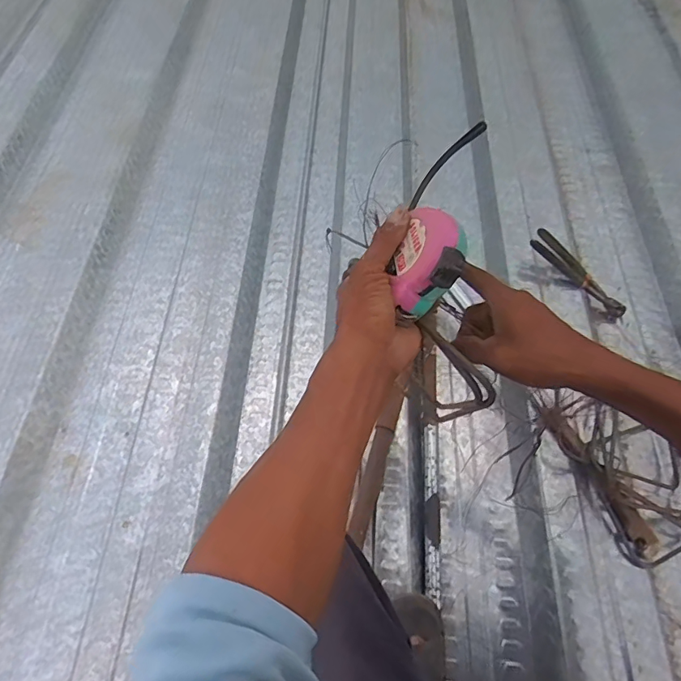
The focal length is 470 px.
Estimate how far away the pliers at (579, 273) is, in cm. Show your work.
Opposite edges: (537, 233), (622, 317)
Real size parallel to the image plane ≈ 22.3 cm
Size in pixels = √((622 - 537)² + (317 - 233)²) = 120 px
Depth = focal length × real size / size in pixels = 470 × 22.3 / 120 = 87.3 cm
